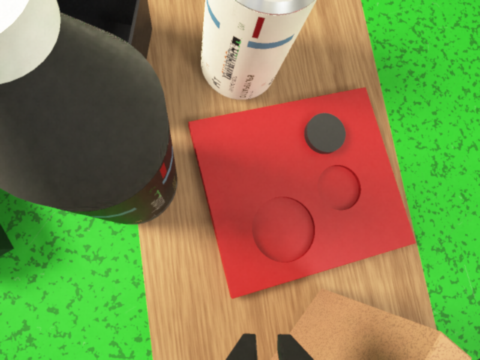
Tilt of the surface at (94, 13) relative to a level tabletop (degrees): 90°
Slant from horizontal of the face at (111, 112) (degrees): 63°
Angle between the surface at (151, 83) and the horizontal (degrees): 63°
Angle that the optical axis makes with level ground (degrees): 77°
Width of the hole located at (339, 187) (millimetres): 39mm
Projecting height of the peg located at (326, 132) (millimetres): 7mm
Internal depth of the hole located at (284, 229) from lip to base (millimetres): 4mm
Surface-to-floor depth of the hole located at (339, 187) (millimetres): 4mm
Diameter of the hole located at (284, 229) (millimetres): 52mm
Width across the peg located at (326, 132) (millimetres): 34mm
